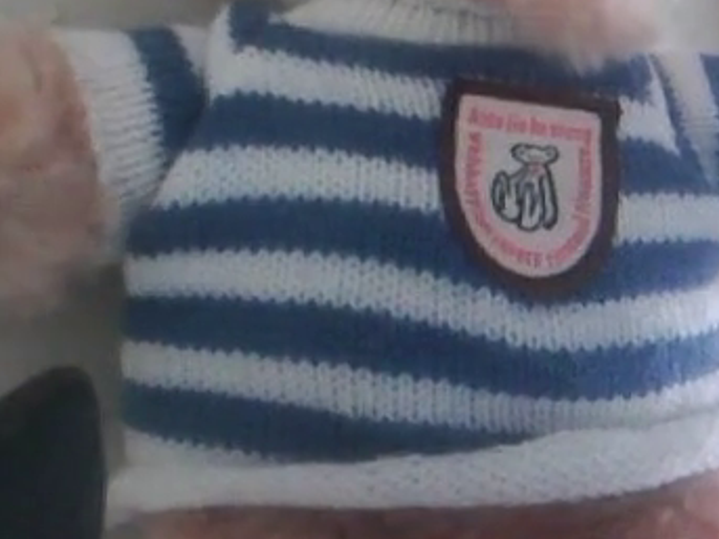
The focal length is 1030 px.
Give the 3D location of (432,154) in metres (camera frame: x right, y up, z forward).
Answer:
(0.012, 0.019, 0.166)

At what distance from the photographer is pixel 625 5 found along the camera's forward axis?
6.52 inches

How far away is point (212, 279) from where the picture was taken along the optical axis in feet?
0.55

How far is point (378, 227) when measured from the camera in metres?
0.16

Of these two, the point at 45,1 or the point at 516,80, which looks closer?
the point at 516,80

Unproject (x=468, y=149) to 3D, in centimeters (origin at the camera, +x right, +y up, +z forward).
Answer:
(1.8, 2.0, 16.8)

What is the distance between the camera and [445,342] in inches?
6.40

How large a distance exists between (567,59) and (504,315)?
0.04 m

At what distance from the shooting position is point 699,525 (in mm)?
169

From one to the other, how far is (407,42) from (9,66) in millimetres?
61

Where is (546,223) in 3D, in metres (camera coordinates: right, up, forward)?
(0.031, 0.008, 0.168)

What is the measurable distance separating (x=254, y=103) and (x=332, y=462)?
0.193ft

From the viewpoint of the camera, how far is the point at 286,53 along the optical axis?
0.17 metres

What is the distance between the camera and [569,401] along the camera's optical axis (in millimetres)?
166

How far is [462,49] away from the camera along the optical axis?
169 millimetres

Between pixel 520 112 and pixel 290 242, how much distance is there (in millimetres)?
44

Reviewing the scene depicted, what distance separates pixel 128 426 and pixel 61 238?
0.04m

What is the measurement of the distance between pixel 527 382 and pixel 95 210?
7.3 centimetres

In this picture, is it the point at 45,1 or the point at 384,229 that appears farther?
the point at 45,1

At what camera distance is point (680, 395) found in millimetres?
173
